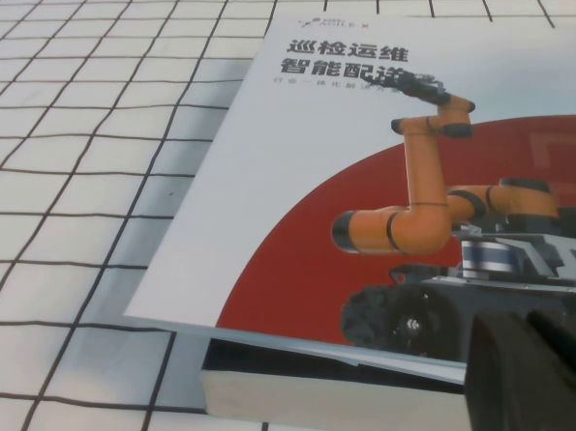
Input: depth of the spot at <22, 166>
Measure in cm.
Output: 38.4 cm.
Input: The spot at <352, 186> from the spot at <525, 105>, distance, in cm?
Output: 11.5 cm.
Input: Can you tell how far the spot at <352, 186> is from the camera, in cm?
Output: 26.4 cm.
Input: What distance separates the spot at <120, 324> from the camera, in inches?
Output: 11.2 in.
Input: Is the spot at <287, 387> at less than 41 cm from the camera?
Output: Yes.
